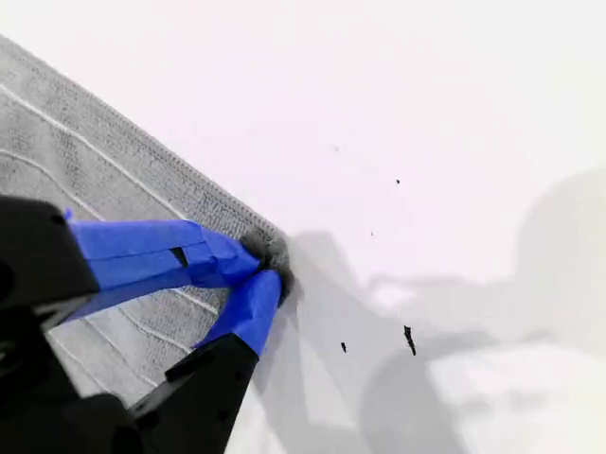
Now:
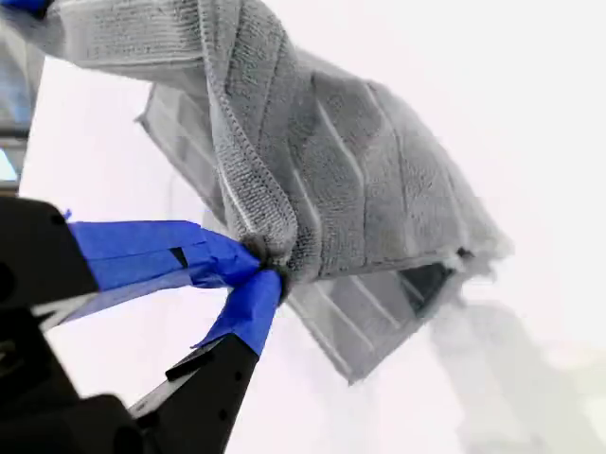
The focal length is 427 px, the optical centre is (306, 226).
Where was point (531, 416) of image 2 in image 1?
out of view
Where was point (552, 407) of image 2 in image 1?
out of view
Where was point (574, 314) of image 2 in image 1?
out of view
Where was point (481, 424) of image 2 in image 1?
out of view
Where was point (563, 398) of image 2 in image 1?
out of view
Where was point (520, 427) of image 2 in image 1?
out of view
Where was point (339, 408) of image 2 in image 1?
out of view
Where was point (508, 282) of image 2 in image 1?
out of view
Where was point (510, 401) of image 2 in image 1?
out of view
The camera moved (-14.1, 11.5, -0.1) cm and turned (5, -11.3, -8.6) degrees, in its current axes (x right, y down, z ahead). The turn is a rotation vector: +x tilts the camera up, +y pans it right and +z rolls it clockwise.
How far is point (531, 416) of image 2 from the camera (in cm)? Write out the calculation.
Match in image 1: out of view, so can't triangulate
Estimated depth ≈ 22.3 cm
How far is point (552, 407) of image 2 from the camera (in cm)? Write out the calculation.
Match in image 1: out of view, so can't triangulate
Estimated depth ≈ 21.6 cm
